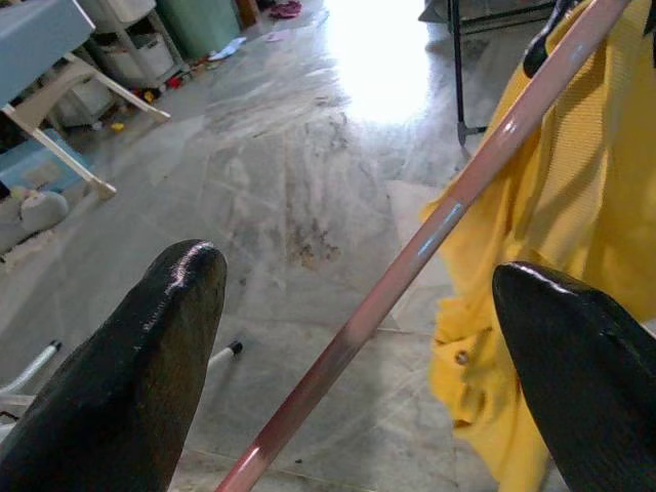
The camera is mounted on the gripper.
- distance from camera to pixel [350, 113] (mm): 1559
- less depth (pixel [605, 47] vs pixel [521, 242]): pixel [605, 47]
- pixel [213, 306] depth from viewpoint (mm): 93
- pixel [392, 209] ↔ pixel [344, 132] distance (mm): 456
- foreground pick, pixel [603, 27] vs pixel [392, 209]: pixel [603, 27]
